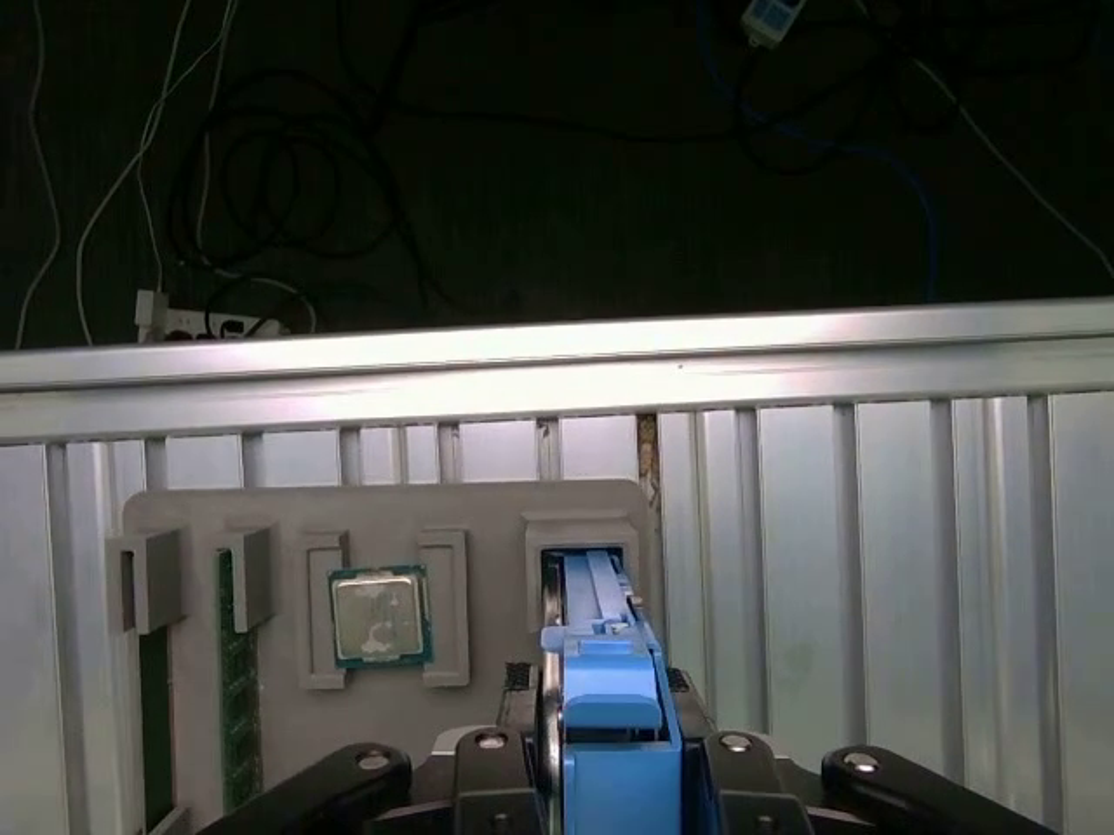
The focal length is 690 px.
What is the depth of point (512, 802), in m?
0.090
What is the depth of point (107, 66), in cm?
110.6
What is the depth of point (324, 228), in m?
1.097
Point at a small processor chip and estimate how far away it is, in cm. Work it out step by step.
Position in the image: (380, 627)
Edge pixels: (376, 568), (384, 665)
Apparent size = sqrt((384 - 376)^2 + (665 - 568)^2) = 97 px
True size: about 3.7 cm
Depth = focal length * true size / apparent size = 690 * 3.7 / 97 = 26.3 cm
